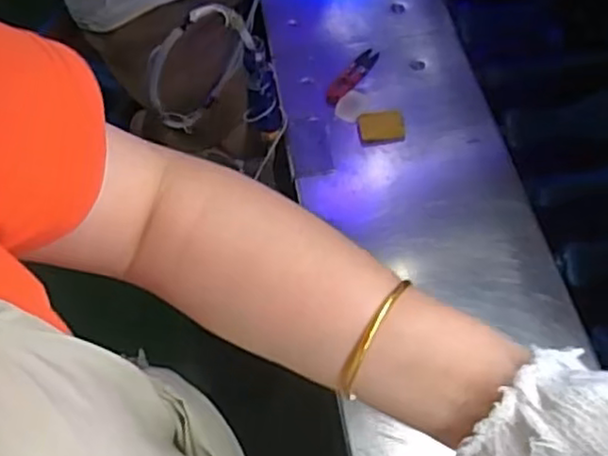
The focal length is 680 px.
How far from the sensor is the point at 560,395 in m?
0.260

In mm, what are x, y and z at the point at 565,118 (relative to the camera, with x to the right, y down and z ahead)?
(321, -136, 821)

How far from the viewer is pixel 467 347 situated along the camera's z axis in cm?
29.1

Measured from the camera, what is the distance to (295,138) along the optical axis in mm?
757

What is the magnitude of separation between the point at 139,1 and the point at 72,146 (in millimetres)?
803

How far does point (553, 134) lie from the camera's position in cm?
81.5

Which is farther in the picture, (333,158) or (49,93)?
(333,158)

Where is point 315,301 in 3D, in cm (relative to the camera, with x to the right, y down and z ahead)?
(0.5, 3.3, 30.8)

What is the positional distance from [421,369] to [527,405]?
0.045 metres

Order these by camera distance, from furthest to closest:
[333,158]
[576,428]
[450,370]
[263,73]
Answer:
[333,158]
[263,73]
[450,370]
[576,428]

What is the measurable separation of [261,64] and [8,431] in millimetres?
526

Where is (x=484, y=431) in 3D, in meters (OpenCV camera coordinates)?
(0.073, 0.082, 0.277)

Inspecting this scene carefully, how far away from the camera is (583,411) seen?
255 mm

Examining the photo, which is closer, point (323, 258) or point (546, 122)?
point (323, 258)

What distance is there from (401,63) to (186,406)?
56.6 cm

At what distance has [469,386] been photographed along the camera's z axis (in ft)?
0.946

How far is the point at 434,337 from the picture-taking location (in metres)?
0.294

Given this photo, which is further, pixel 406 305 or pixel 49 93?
pixel 406 305

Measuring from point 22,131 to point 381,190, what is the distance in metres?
0.522

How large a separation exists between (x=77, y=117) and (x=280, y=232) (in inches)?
4.05

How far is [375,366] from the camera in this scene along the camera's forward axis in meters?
0.300

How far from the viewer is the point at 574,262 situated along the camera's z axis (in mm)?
713

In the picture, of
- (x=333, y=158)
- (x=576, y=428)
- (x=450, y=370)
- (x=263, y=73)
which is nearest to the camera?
(x=576, y=428)
